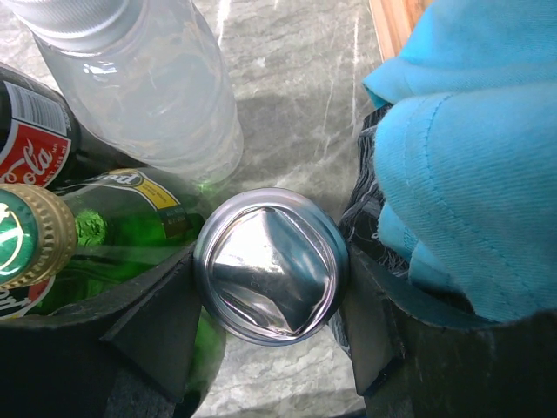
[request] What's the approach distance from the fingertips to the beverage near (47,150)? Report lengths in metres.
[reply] 0.029
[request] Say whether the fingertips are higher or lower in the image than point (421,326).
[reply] higher
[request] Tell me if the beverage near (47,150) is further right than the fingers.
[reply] no
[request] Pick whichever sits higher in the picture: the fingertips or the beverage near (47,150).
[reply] the beverage near (47,150)
